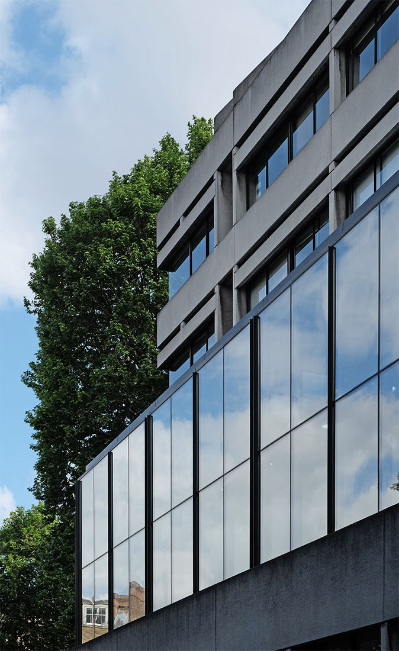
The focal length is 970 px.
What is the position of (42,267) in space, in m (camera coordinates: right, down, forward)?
(-6.80, -2.50, 41.88)

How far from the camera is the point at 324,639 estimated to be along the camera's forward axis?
14523mm

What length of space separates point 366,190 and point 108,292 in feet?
70.5

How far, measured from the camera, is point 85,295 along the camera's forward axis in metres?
40.5

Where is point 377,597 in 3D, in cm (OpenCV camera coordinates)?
(238, 363, 1293)

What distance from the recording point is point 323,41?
23.3m

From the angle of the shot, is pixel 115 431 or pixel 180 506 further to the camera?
pixel 115 431

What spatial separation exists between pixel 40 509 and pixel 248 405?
21.7 meters

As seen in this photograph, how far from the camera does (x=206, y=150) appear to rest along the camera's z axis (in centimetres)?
3119

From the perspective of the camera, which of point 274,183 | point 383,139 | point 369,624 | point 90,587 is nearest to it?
point 369,624

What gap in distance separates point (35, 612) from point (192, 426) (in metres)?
21.4

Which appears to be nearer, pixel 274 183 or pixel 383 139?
pixel 383 139

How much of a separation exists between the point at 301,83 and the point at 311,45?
1.03 meters

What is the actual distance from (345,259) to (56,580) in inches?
1023

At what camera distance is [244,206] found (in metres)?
28.3

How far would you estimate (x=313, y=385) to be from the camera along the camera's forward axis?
16547mm

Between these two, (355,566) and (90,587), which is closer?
(355,566)

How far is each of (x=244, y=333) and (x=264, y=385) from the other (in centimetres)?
151

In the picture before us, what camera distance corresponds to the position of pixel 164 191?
142 ft

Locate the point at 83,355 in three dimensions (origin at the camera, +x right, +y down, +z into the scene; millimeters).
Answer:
(-4848, 1246, 40344)

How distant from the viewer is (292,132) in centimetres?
2525

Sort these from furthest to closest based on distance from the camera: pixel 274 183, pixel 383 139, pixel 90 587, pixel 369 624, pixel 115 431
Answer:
1. pixel 115 431
2. pixel 90 587
3. pixel 274 183
4. pixel 383 139
5. pixel 369 624

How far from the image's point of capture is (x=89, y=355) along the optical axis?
40.4 m
